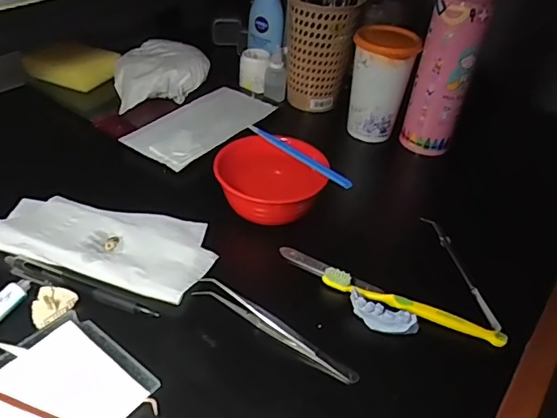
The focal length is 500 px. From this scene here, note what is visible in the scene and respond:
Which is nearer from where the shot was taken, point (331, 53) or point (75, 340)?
point (75, 340)

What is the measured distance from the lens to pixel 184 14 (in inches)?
33.19

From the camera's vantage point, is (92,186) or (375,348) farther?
(92,186)

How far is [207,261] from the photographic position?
45.1 centimetres

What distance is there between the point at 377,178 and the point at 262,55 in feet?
0.77

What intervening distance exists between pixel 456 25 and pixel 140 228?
38.4 centimetres

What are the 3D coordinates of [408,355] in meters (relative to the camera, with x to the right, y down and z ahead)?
(0.107, 0.121, 0.413)

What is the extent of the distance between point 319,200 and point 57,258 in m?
0.37

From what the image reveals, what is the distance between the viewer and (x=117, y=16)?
2.712ft

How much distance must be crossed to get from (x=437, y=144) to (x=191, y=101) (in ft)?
1.04

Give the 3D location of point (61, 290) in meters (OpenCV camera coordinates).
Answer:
(-0.176, 0.066, 0.407)

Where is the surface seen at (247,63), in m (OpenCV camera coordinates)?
(-0.042, -0.201, 0.691)

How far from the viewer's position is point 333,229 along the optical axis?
69.5cm

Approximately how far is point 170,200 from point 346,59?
300 mm

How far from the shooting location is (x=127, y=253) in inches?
17.77

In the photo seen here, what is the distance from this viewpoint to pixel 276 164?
0.52 m

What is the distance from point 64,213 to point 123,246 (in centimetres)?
7.9

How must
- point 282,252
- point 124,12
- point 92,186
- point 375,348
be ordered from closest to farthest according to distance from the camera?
1. point 375,348
2. point 282,252
3. point 92,186
4. point 124,12

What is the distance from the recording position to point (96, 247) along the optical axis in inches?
17.73

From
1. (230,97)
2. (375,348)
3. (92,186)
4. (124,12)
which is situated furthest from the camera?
(124,12)

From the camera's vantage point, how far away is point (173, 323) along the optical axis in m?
0.40

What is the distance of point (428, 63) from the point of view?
0.57 metres

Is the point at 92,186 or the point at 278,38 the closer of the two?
the point at 92,186
